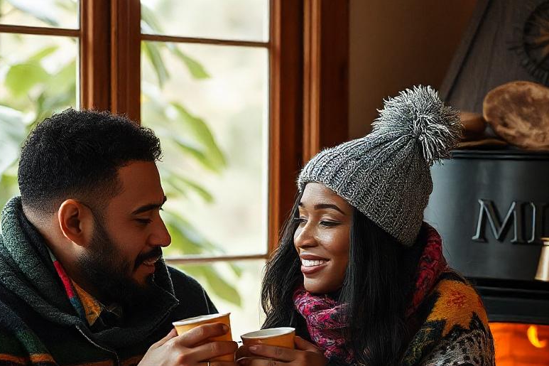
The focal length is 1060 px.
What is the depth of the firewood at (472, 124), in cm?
310.0
